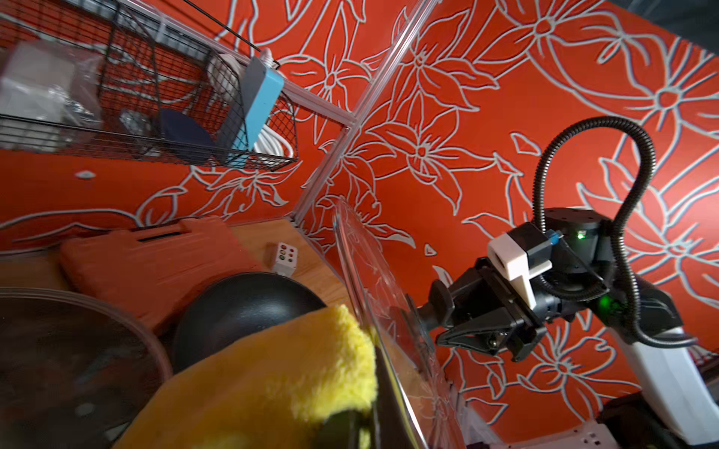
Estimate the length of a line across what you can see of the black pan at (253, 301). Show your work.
Physical size ≈ 24.4 cm
Opposite edges: (174, 337), (297, 282)
Size in pixels = √((297 − 174)² + (337 − 282)²) = 135 px
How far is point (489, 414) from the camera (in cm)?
75.1
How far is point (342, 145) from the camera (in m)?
0.85
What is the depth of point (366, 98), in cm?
79.8
